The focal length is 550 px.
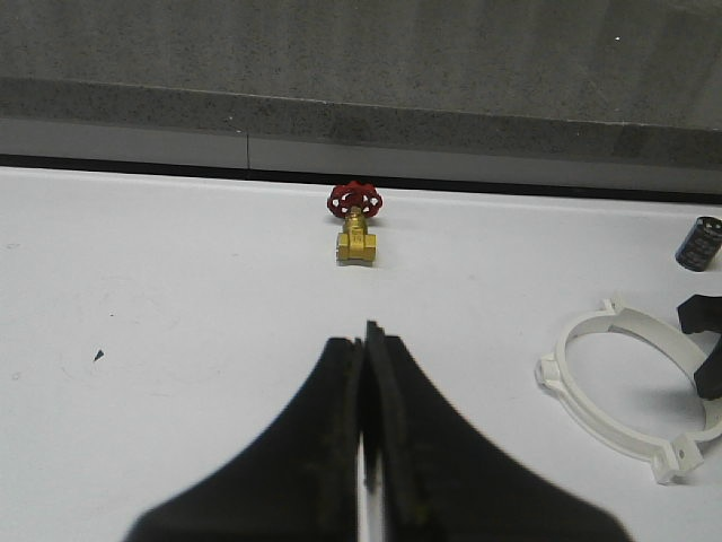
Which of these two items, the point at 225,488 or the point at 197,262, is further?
the point at 197,262

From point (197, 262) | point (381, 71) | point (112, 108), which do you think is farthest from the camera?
point (381, 71)

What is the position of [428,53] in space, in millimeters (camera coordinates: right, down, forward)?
(75, -219, 633)

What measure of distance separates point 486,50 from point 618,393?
419 mm

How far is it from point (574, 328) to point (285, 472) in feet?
1.36

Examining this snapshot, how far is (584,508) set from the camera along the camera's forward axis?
0.201 feet

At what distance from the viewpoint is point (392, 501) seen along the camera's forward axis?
0.07 metres

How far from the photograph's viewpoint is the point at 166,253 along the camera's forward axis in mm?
483

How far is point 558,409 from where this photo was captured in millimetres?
399

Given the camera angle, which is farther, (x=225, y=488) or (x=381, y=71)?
(x=381, y=71)

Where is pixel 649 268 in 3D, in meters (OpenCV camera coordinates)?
(0.271, 0.021, 0.527)

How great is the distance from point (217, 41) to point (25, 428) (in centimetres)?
42.3

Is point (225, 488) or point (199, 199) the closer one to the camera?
point (225, 488)

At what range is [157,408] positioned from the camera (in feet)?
1.21

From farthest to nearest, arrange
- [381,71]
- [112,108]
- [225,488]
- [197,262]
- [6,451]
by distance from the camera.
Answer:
1. [381,71]
2. [112,108]
3. [197,262]
4. [6,451]
5. [225,488]

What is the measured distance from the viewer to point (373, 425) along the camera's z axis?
101mm

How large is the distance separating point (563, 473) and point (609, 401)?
77mm

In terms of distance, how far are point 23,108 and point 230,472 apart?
560 millimetres

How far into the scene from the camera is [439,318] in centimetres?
45.4

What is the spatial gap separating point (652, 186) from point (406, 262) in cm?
31.0

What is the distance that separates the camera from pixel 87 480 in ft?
1.08

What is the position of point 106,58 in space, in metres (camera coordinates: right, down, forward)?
(-0.249, -0.183, 0.543)

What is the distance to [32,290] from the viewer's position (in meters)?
0.43
